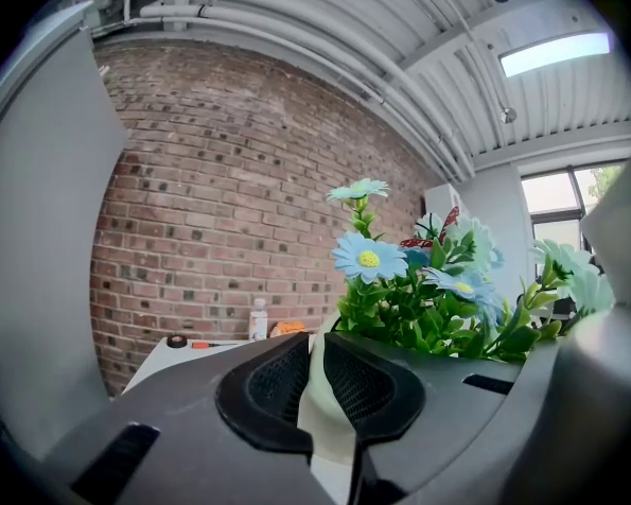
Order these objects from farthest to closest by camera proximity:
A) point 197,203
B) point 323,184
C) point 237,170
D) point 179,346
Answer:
1. point 323,184
2. point 237,170
3. point 197,203
4. point 179,346

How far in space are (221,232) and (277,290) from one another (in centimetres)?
34.0

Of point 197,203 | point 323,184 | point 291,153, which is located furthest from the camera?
point 323,184

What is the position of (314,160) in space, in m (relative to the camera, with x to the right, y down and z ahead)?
(-0.004, -0.509, 0.821)

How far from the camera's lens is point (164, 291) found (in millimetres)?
463

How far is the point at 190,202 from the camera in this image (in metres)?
0.525

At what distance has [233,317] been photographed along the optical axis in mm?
589

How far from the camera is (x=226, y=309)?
578mm

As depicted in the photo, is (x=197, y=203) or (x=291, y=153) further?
(x=291, y=153)

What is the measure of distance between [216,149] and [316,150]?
0.526 m

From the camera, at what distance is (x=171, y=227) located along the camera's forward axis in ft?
1.600

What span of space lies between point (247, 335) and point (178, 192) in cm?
66.0

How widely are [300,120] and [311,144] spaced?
178 millimetres

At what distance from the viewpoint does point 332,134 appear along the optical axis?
2.954ft

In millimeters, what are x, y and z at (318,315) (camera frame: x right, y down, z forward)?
(17, 323, 786)

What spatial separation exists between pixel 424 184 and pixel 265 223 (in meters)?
1.779

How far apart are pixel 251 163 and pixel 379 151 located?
1.023 meters

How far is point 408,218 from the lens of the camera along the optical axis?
1265 millimetres

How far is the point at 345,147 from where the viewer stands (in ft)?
3.098

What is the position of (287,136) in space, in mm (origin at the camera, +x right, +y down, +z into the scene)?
(-144, -624, 747)

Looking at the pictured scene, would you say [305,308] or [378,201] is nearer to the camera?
[305,308]

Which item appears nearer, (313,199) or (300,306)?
(300,306)

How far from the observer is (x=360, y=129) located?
1042mm
